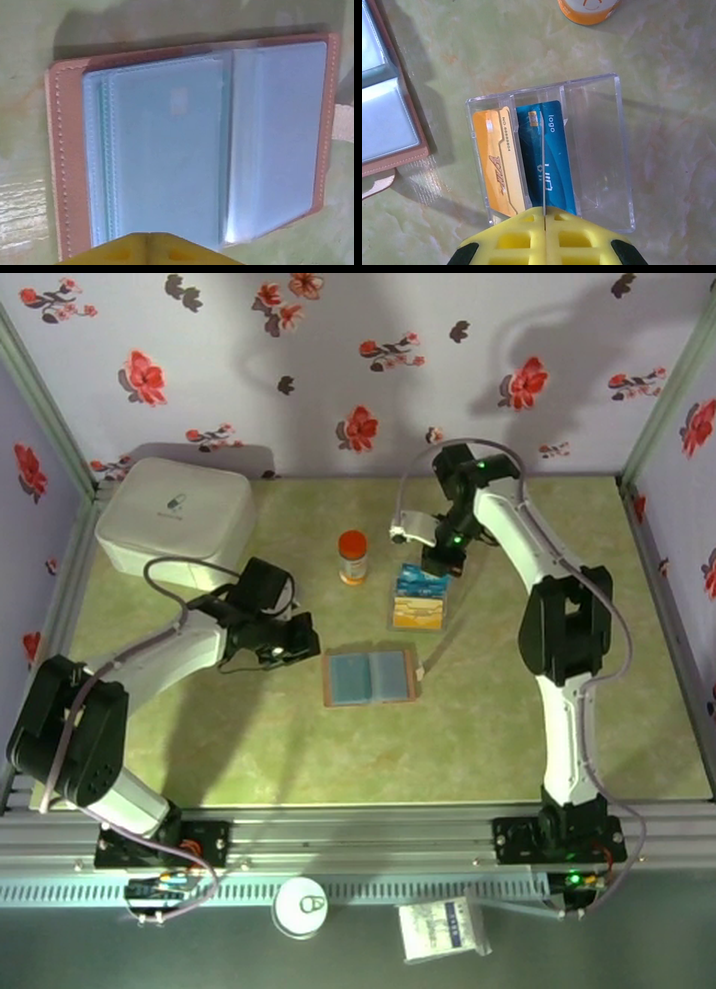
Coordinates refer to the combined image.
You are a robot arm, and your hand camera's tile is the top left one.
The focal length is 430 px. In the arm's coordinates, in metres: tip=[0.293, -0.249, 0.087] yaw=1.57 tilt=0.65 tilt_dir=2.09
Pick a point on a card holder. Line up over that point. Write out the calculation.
Card holder: pixel (166, 151)
Spot straight below the gripper: (37, 141)
Gap right in the image ≈ 0.049 m
Gap up in the image ≈ -0.009 m
Image right, in the arm's axes = (cos(yaw), sin(yaw)) = (cos(1.57), sin(1.57)) = (0.001, 1.000)
Image up, in the arm's axes = (-sin(yaw), cos(yaw)) = (-1.000, 0.001)
Move = gap right × image right + gap up × image up = 0.049 × (0.001, 1.000) + (-0.009) × (-1.000, 0.001) = (0.009, 0.049) m
New position = tip + move = (0.293, -0.249) + (0.009, 0.049) = (0.302, -0.200) m
Distance to move = √(0.009² + 0.049²) = 0.050 m
Already lined up (within 0.02 m)? 0.050 ≥ 0.02, so no
